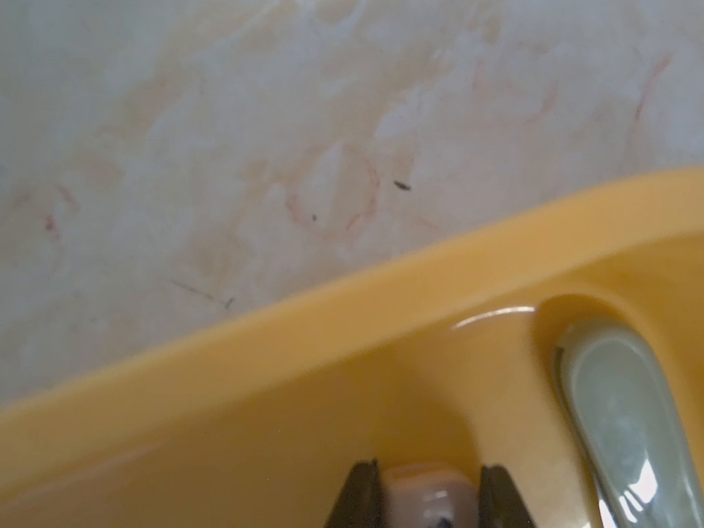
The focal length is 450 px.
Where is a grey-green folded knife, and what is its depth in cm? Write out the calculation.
Position in the image: (631, 451)
Edges: (595, 481), (689, 452)
Span in pixels = √((689 − 595)² + (481 − 452)²) = 98 px
True span ≈ 1.9 cm
Depth = focal length × true span / span in pixels = 450 × 1.9 / 98 = 8.7 cm
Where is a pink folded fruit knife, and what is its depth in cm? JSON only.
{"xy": [429, 504], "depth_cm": 7.8}
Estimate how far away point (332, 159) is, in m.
0.092
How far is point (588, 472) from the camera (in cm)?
9.0
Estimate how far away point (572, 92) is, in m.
0.098
